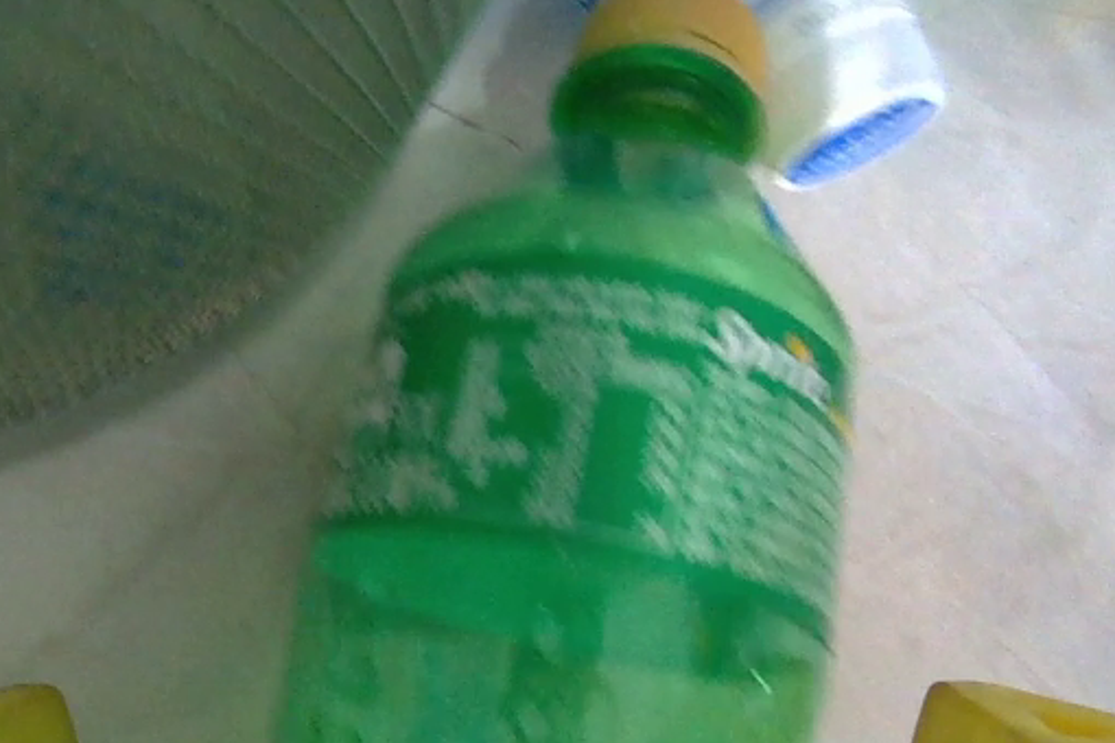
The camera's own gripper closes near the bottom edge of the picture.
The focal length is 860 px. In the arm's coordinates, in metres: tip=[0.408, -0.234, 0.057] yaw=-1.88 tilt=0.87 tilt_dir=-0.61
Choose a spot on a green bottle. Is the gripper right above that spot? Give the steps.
Green bottle: at (558, 663)
Spot straight below the gripper: (493, 733)
Gap right in the picture ≈ -0.004 m
Gap up in the picture ≈ 0.005 m
Picture right, in the arm's axes = (cos(yaw), sin(yaw)) = (cos(-1.88), sin(-1.88)) = (-0.304, -0.953)
Picture up, in the arm's axes = (-sin(yaw), cos(yaw)) = (0.953, -0.304)
Move = gap right × picture right + gap up × picture up = -0.004 × (-0.304, -0.953) + 0.005 × (0.953, -0.304) = (0.006, 0.002) m
New position = tip + move = (0.408, -0.234) + (0.006, 0.002) = (0.414, -0.232) m
Length of the move = √(0.006² + 0.002²) = 0.006 m
Lined up (within 0.02 m)? 0.006 < 0.02, so yes
